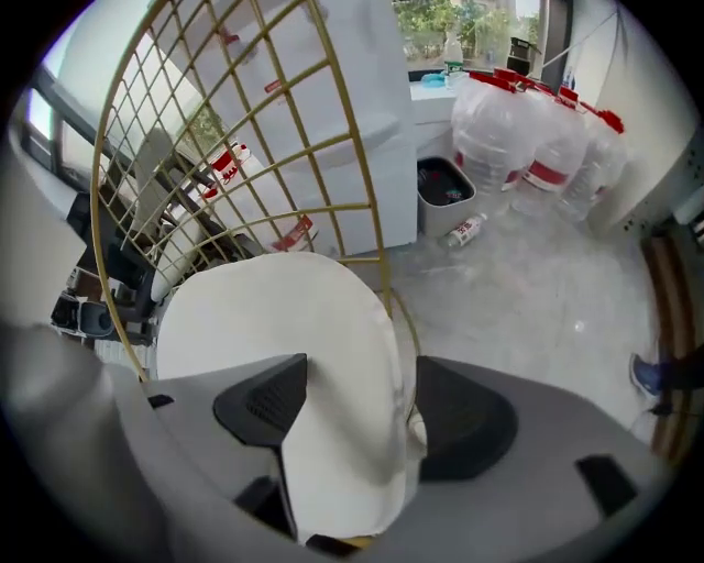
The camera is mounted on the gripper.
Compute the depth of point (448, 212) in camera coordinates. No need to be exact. 45 cm.
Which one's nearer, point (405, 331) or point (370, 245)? Point (405, 331).
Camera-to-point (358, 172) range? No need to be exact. 31 cm.
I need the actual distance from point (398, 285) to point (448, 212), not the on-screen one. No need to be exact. 29 cm.
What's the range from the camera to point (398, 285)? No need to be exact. 58 cm.
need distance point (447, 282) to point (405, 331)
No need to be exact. 23 cm.
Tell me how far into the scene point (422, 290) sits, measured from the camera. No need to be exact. 55 cm.
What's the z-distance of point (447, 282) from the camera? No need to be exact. 54 cm.
